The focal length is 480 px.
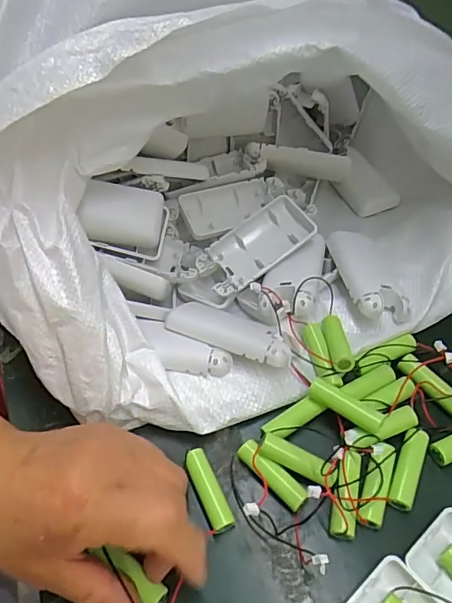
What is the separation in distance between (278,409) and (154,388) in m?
0.086

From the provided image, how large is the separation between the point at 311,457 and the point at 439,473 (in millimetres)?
82

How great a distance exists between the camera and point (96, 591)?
0.772 ft

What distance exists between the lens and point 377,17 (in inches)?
11.83

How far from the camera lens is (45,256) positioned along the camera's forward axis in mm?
283

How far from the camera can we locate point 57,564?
22.8cm

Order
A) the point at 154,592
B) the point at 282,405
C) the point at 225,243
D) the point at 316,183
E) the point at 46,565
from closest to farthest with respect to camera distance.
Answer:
the point at 46,565, the point at 154,592, the point at 282,405, the point at 225,243, the point at 316,183

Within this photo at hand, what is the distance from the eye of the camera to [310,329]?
351mm

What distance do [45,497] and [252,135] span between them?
342mm

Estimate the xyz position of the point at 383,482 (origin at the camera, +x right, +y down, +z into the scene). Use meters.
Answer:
(0.093, 0.108, 0.284)

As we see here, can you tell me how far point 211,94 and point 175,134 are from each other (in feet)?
0.274

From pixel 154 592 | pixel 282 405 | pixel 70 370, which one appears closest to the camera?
pixel 154 592

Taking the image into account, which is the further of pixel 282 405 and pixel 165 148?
pixel 165 148

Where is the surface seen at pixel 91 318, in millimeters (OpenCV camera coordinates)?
(-80, 10, 283)

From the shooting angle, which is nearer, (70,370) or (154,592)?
(154,592)

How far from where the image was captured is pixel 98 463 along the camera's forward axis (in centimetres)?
23.1

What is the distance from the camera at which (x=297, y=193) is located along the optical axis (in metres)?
0.435

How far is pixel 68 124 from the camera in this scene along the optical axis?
30.8 centimetres

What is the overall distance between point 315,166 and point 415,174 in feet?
0.329

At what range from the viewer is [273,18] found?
29.9 centimetres

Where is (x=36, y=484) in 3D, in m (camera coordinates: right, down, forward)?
(-0.087, 0.085, 0.221)

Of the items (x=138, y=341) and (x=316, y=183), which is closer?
(x=138, y=341)

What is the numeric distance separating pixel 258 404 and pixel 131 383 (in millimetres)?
87
